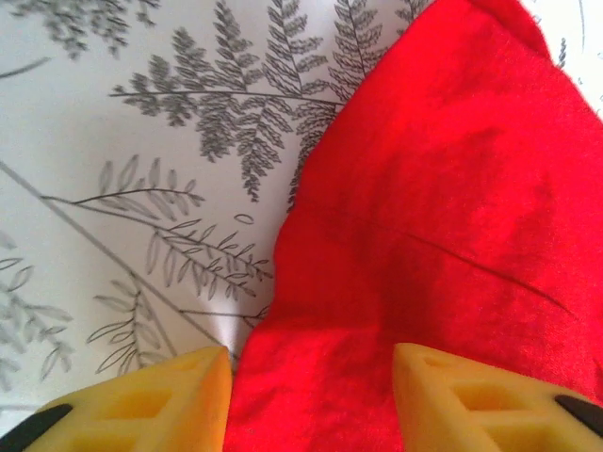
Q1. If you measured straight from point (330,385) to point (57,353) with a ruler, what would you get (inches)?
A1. 2.7

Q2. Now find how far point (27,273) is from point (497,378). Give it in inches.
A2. 4.0

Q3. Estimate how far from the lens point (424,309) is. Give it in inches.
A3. 3.9

